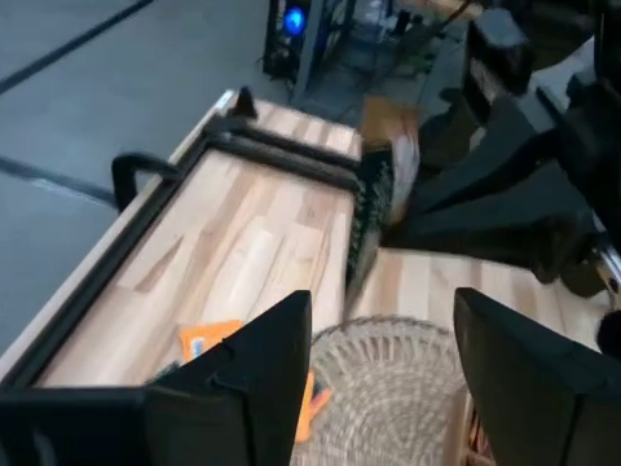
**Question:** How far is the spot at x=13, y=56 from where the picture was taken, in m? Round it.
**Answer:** It's roughly 2.26 metres from the lens.

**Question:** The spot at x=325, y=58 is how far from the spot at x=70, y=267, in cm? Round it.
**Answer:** Around 180 centimetres.

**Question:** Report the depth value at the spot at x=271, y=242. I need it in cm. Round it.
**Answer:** About 61 centimetres.

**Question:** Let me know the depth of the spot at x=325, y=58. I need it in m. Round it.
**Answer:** Estimated at 2.53 metres.

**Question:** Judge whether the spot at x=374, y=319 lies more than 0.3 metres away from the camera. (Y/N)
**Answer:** Y.

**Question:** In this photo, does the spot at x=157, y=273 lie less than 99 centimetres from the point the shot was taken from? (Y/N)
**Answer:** Y.

